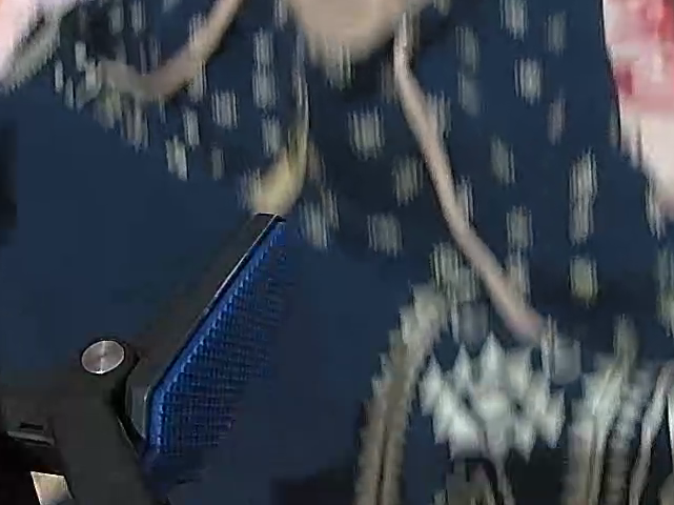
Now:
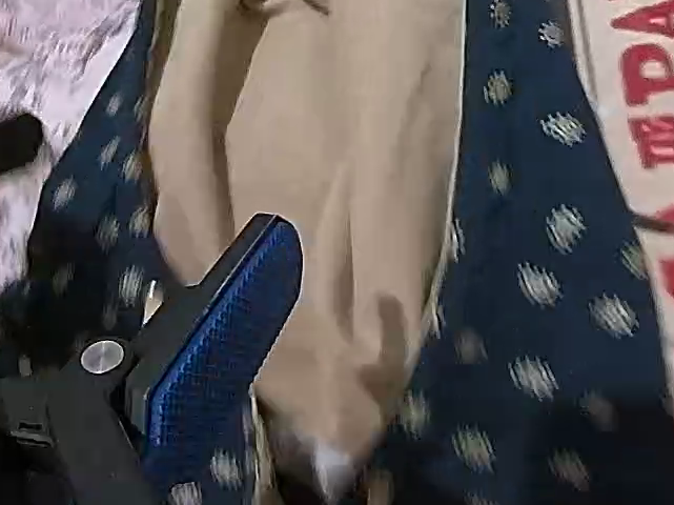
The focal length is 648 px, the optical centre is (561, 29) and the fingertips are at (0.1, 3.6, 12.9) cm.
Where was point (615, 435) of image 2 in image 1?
[563, 58]
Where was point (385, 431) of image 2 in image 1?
[420, 7]
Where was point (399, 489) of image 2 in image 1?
[419, 47]
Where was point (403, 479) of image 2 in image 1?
[422, 45]
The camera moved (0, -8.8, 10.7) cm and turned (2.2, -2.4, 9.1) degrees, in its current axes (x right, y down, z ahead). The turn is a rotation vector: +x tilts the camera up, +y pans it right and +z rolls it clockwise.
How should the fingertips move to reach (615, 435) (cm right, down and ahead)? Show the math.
Same point in image 1: (563, 58)
Lens distortion: too large to triangulate
Estimated depth ≈ 14.3 cm
Right of the camera ≈ 1.4 cm
Down from the camera ≈ 10.4 cm
From the fingertips = (right, down, depth) - fingertips = (1.4, 10.4, 14.3) - (0.1, 3.6, 12.9) = (1.3, 6.8, 1.4) cm
Between the fingers? no
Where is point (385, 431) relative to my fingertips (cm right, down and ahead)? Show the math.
Same point in image 1: (420, 7)
Lens distortion: too large to triangulate
Estimated depth ≈ 12.9 cm
Right of the camera ≈ -4.2 cm
Down from the camera ≈ 9.6 cm
From the fingertips = (right, down, depth) - fingertips = (-4.2, 9.6, 12.9) - (0.1, 3.6, 12.9) = (-4.3, 6.0, 0.0) cm
Between the fingers? no
